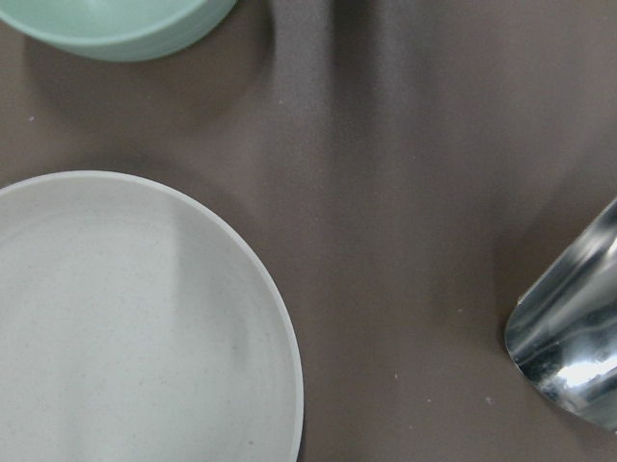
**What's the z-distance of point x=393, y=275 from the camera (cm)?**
The distance from the camera to point x=393, y=275 is 21.8cm.

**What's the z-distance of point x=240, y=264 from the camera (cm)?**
The distance from the camera to point x=240, y=264 is 20.7cm.

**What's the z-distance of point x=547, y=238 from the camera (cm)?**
The distance from the camera to point x=547, y=238 is 21.6cm.

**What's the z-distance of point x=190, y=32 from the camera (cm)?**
The distance from the camera to point x=190, y=32 is 19.6cm.

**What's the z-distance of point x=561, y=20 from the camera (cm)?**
The distance from the camera to point x=561, y=20 is 22.6cm.

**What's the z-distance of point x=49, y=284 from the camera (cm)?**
The distance from the camera to point x=49, y=284 is 22.6cm.

